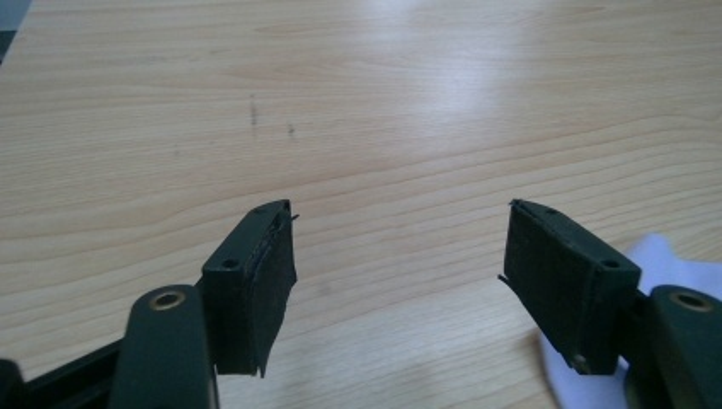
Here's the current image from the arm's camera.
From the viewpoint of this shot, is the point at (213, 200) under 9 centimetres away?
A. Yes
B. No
B
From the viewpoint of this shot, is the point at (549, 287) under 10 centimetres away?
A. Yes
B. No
A
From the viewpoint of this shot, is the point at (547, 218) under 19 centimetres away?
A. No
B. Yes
B
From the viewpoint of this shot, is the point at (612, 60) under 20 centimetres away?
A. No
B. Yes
A
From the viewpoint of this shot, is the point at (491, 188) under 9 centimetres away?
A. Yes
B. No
B
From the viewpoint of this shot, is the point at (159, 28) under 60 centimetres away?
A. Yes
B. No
A
